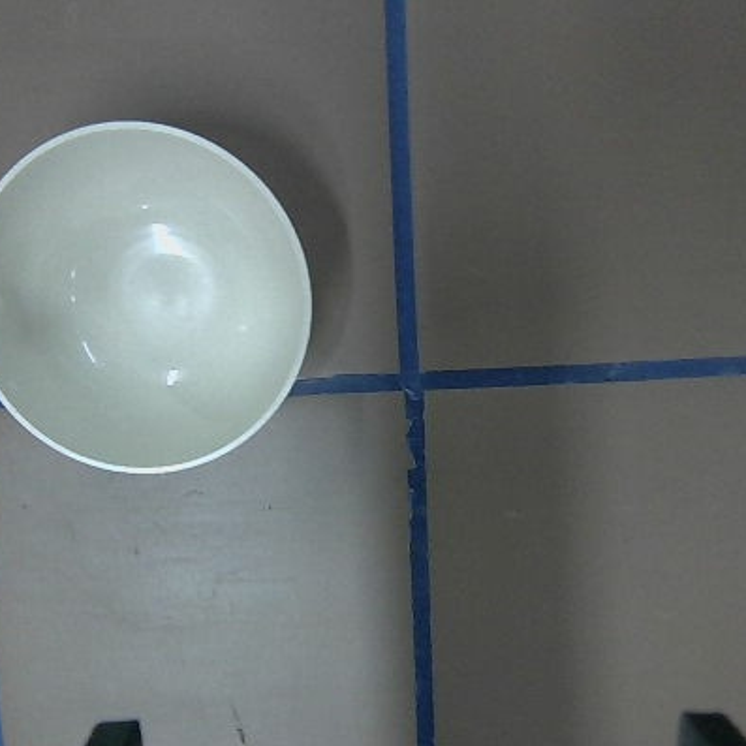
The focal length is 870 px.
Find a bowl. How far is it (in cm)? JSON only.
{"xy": [138, 288], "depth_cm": 44.4}
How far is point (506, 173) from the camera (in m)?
0.436
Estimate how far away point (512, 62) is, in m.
0.427
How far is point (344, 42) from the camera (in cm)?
42.6
